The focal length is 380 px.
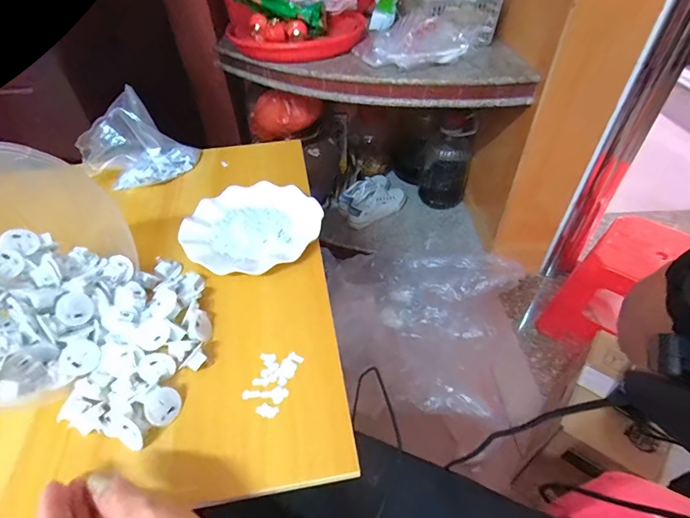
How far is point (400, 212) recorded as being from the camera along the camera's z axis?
4.366 feet

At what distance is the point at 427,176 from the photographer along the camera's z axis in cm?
132.3

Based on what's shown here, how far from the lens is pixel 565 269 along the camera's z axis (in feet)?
4.18

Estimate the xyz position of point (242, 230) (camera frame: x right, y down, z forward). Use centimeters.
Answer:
(-14.4, -4.0, 53.8)

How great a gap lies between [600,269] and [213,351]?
2.852ft

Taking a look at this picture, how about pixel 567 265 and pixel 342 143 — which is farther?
pixel 342 143

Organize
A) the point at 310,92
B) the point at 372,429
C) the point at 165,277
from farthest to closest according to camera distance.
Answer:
the point at 310,92 → the point at 372,429 → the point at 165,277

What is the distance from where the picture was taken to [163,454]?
33.6 centimetres

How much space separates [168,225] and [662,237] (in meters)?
1.07

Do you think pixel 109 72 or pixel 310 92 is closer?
pixel 310 92

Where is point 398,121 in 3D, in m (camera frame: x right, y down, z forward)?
(0.189, -0.481, 1.340)

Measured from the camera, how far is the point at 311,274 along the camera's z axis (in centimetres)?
48.5

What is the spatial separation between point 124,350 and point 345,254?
2.948ft

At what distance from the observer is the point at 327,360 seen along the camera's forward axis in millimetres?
397

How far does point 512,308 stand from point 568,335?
0.16 metres

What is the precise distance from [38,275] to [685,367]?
20.47 inches

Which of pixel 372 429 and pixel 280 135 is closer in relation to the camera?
pixel 372 429

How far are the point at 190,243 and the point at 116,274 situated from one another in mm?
96

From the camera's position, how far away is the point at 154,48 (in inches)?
41.96

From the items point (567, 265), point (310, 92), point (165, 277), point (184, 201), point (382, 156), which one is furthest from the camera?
point (382, 156)

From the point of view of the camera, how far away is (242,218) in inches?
21.76

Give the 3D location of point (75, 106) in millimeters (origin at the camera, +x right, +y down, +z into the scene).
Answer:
(-456, -259, 647)

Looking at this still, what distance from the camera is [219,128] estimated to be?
4.086ft
